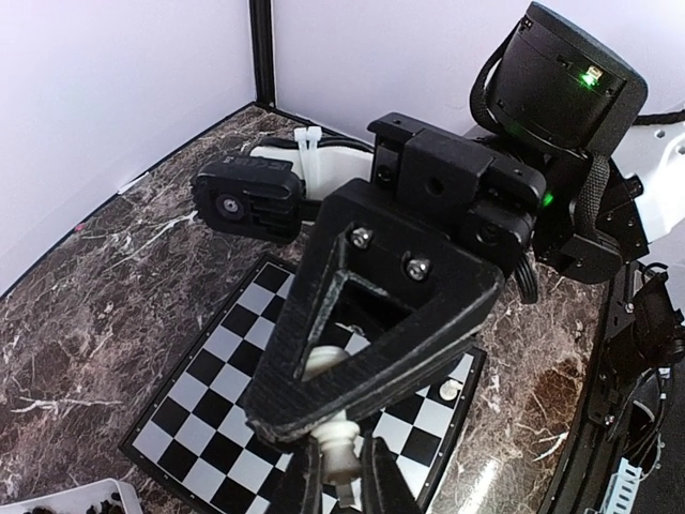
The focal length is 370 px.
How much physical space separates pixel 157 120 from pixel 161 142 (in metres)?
0.043

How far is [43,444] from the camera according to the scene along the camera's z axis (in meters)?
0.284

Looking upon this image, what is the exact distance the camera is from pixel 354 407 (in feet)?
0.320

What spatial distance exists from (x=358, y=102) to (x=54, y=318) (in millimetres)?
604

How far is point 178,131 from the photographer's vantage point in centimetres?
59.7

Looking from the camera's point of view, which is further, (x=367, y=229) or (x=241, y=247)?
(x=241, y=247)

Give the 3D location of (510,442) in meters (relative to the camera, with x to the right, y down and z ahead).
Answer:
(0.183, 0.191, 0.319)

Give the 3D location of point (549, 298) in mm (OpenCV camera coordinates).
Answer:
(286, 52, 428)

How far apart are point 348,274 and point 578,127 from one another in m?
0.115

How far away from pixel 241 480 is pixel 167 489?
0.241 ft

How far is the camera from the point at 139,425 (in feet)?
0.993

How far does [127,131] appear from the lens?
50.6 centimetres

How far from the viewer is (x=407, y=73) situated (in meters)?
0.534

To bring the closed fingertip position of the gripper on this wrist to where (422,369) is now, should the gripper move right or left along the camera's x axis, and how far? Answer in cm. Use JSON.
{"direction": "right", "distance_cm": 2.4}

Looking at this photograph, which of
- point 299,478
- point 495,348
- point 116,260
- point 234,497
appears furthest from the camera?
point 116,260

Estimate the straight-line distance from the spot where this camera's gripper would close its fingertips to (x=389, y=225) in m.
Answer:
0.069

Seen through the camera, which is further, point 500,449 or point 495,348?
point 495,348

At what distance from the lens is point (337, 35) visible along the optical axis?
0.557 metres

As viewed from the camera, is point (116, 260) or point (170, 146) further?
point (170, 146)

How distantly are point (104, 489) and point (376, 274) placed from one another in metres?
0.349

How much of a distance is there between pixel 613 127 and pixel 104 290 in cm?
51.9

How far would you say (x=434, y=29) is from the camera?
17.96 inches

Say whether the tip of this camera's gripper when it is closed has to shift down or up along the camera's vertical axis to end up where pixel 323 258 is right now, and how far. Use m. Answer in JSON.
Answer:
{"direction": "up", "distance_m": 0.054}

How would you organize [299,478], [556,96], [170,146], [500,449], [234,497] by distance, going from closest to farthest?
[299,478]
[556,96]
[234,497]
[500,449]
[170,146]

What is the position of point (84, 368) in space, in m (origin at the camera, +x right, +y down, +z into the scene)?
(-0.290, 0.128, 0.347)

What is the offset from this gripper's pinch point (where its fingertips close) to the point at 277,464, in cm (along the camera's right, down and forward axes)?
(-5.2, 13.0, 20.0)

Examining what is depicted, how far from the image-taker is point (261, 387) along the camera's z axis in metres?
0.091
